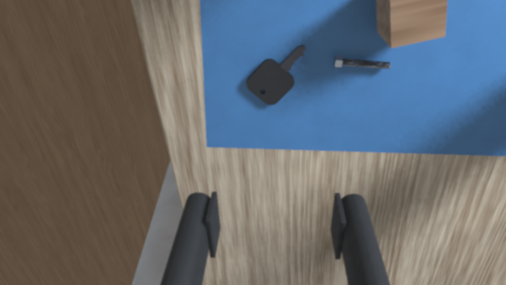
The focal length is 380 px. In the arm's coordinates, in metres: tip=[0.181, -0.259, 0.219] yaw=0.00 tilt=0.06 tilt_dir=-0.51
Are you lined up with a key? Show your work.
Key: pixel (274, 78)
Going straight down, the gripper lands at: (266, 67)
Error right in the picture ≈ 0.005 m
Error up in the picture ≈ -0.008 m
Picture right, in the arm's axes = (cos(yaw), sin(yaw)) = (cos(0.00), sin(0.00)) = (1.000, 0.000)
Picture up, in the arm's axes = (-sin(yaw), cos(yaw)) = (0.000, 1.000)
Move = error right × picture right + error up × picture up = 0.005 × (1.000, 0.000) + (-0.008) × (0.000, 1.000) = (0.005, -0.008) m
New position = tip + move = (0.181, -0.259) + (0.005, -0.008) = (0.186, -0.267) m
Distance to move = √(0.005² + (-0.008)²) = 0.009 m
Lined up (within 0.02 m)? 0.009 < 0.02, so yes
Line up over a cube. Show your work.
Cube: pixel (411, 7)
Going straight down, the gripper lands at: (266, 67)
Error right in the picture ≈ 0.080 m
Error up in the picture ≈ 0.044 m
Picture right, in the arm's axes = (cos(yaw), sin(yaw)) = (cos(0.00), sin(0.00)) = (1.000, 0.000)
Picture up, in the arm's axes = (-sin(yaw), cos(yaw)) = (0.000, 1.000)
Move = error right × picture right + error up × picture up = 0.080 × (1.000, 0.000) + 0.044 × (0.000, 1.000) = (0.080, 0.044) m
New position = tip + move = (0.181, -0.259) + (0.080, 0.044) = (0.261, -0.215) m
Distance to move = √(0.080² + 0.044²) = 0.091 m
Lined up to begin with (within 0.02 m)? 0.091 ≥ 0.02, so no
